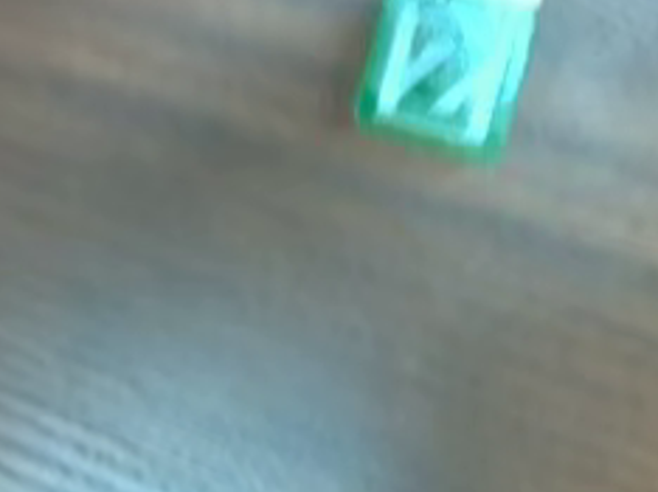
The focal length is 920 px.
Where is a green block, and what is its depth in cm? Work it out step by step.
Location: (451, 40)
Edge pixels: (374, 46), (518, 86)
Span in the image = sqrt((518 - 374)^2 + (86 - 46)^2) = 149 px
Actual span ≈ 2.8 cm
Distance = focal length * actual span / span in the image = 920 * 2.8 / 149 = 17.3 cm
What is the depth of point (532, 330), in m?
0.222
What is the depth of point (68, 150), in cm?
20.7
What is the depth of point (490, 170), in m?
0.210
